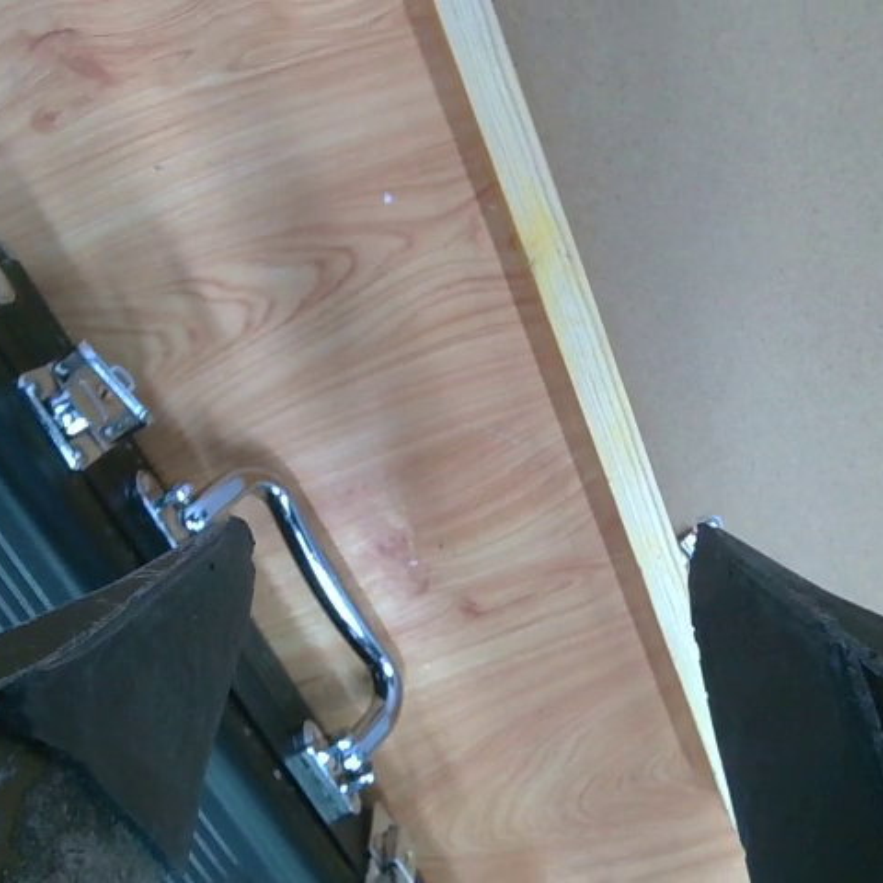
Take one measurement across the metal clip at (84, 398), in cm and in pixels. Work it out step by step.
Real size ≈ 2.5 cm
Opposite edges: (59, 361), (114, 443)
Size in the image = sqrt((114 - 59)^2 + (443 - 361)^2) = 99 px
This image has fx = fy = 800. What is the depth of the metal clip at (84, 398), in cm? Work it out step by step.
Depth = focal length * real size / size in the image = 800 * 2.5 / 99 = 20.2 cm
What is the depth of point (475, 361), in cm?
25.7
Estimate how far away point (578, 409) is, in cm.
26.3
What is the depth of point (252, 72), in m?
0.23
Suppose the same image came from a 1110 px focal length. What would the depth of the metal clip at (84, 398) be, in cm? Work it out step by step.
Depth = focal length * real size / size in the image = 1110 * 2.5 / 99 = 28.0 cm
